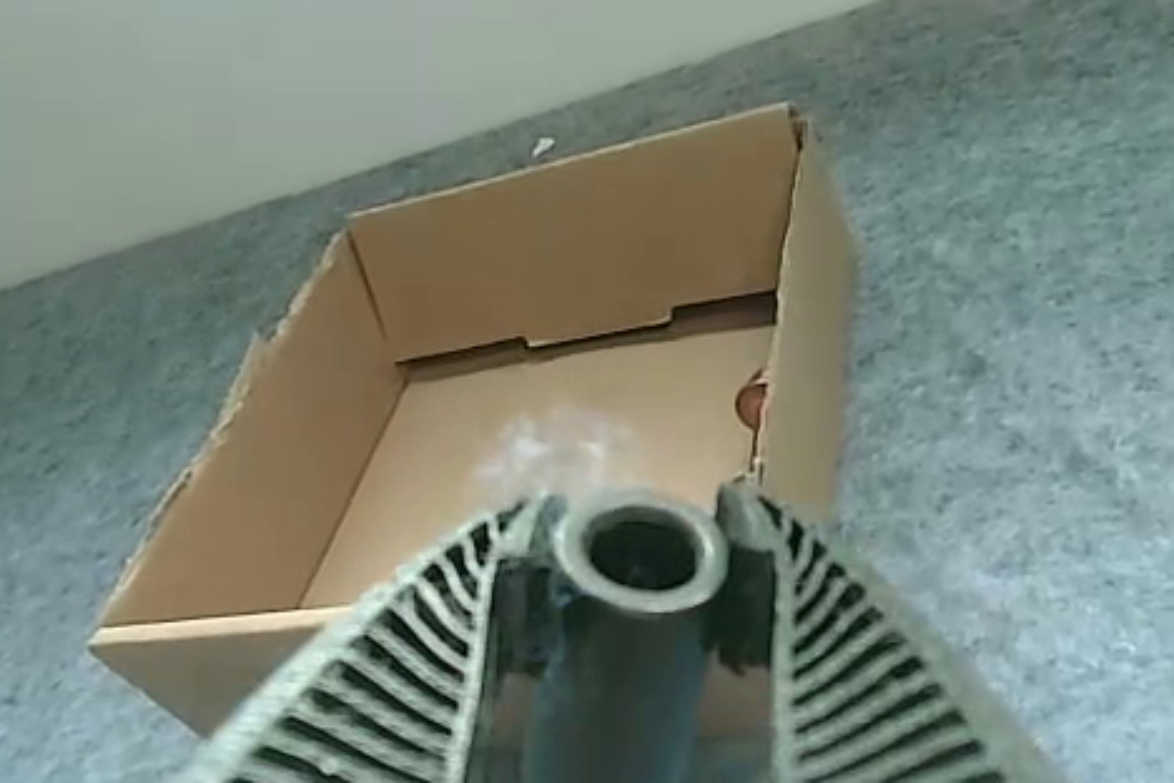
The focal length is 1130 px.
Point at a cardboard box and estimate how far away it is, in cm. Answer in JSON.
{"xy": [560, 324], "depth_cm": 34.3}
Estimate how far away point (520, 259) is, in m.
0.34
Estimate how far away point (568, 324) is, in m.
0.34
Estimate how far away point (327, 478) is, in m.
0.33
